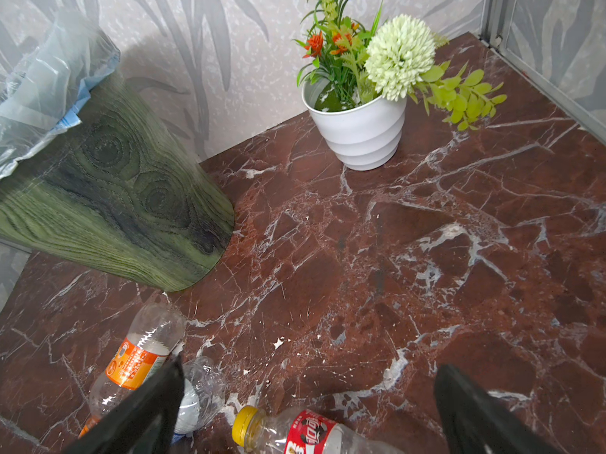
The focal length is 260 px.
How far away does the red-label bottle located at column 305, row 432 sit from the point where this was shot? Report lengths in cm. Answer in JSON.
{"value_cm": 20.7}
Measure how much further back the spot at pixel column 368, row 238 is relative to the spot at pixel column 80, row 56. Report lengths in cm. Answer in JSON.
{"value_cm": 11.0}
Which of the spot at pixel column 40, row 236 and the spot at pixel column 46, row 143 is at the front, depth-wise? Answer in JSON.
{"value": "spot at pixel column 46, row 143"}
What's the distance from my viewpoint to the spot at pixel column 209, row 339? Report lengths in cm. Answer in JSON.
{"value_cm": 34.8}
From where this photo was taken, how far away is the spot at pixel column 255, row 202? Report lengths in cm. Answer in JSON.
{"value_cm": 43.9}
